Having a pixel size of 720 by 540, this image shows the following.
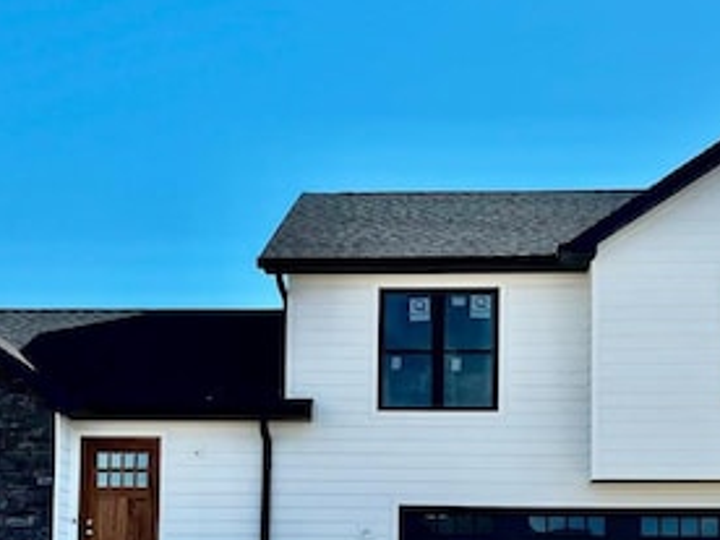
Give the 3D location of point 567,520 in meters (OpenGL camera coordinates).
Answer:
(2.40, -2.90, -16.44)

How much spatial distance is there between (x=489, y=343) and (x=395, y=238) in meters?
1.72

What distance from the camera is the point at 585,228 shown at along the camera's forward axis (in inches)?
685

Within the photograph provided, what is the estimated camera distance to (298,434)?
16641 millimetres

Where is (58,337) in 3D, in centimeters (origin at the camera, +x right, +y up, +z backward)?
(-390, -88, -1849)

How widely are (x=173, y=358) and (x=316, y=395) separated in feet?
7.12

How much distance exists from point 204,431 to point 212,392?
49cm

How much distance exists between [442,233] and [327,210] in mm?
1969

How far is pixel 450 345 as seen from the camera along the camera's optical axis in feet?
54.9

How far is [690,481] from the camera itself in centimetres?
1587

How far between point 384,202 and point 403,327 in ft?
8.97

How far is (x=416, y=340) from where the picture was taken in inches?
661

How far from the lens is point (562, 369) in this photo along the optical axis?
16485 millimetres

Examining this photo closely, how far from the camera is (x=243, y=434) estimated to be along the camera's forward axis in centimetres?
1672

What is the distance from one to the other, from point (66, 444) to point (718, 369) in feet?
24.4

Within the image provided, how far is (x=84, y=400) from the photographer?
16688 millimetres

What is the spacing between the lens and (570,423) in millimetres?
16403

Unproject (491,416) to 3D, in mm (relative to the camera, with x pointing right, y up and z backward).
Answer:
(1529, -1696, -16536)
